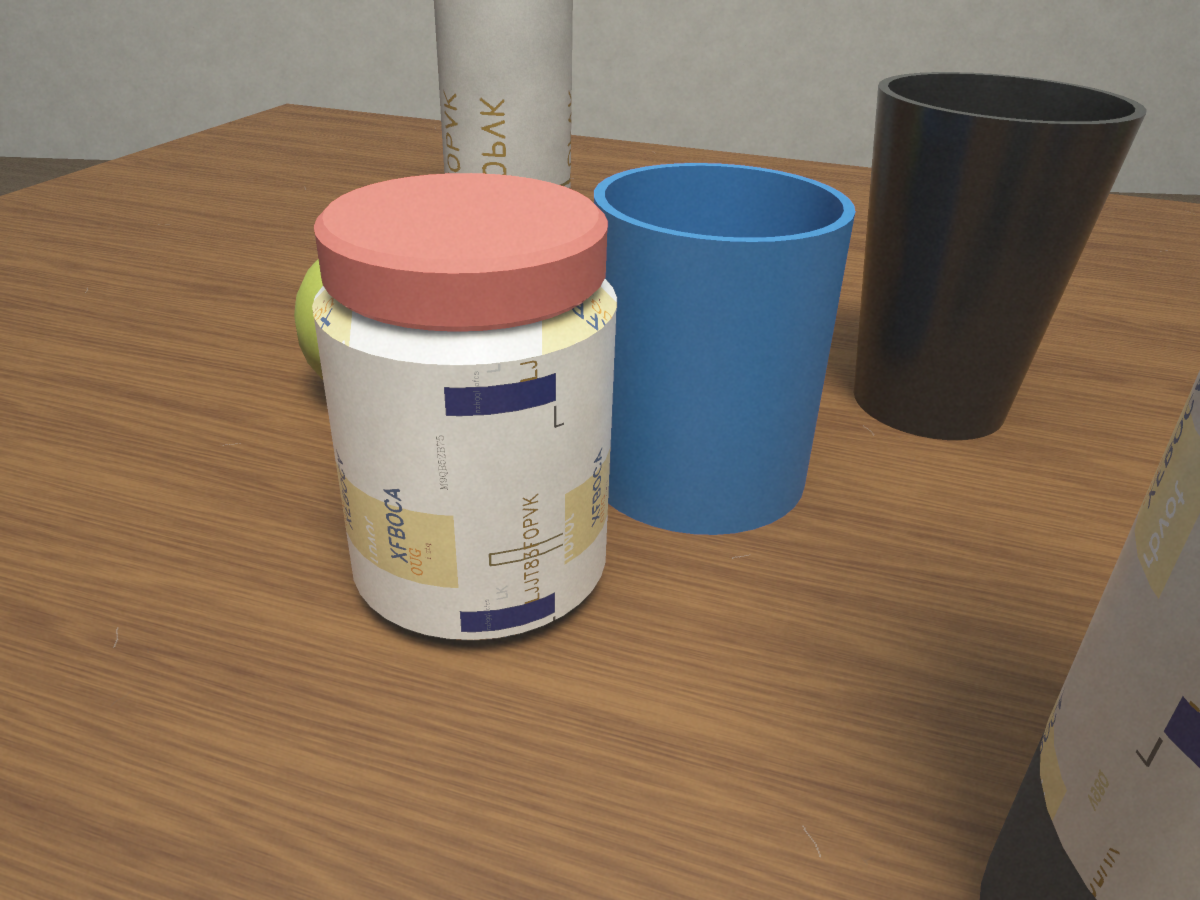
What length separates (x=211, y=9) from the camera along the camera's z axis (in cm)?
315.7

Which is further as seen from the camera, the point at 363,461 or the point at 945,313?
the point at 945,313

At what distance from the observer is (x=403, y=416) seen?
0.186m

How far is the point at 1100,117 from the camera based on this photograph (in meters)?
0.289

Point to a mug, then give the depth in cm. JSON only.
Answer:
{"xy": [718, 339], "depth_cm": 23.2}

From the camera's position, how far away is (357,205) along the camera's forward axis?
19.7 centimetres

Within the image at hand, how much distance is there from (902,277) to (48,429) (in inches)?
11.34

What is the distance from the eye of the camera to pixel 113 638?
0.223m

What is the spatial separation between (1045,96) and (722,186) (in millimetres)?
122

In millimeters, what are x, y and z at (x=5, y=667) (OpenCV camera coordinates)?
(-141, 52, 214)

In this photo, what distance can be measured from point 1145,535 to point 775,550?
141mm

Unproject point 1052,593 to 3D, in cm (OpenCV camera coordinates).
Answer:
(12.5, 3.9, 24.8)

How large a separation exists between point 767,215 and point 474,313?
0.444 feet

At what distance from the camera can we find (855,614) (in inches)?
9.38

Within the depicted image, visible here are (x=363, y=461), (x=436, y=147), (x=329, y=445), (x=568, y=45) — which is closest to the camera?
(x=363, y=461)

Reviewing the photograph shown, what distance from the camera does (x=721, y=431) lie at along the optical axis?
0.809 ft

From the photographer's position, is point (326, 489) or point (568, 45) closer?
point (326, 489)

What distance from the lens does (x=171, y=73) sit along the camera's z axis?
10.730 ft
